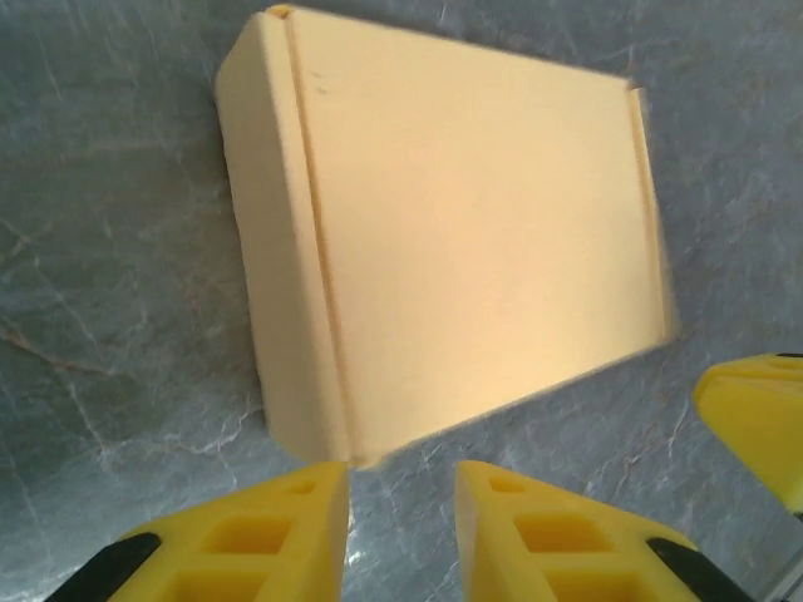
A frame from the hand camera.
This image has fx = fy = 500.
Gripper needs to face the box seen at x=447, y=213. What's the shift across and up/down?
=> 1.1 cm right; 3.7 cm up
With 10 cm more along my pointing direction, would I still be short of the box?
=> no
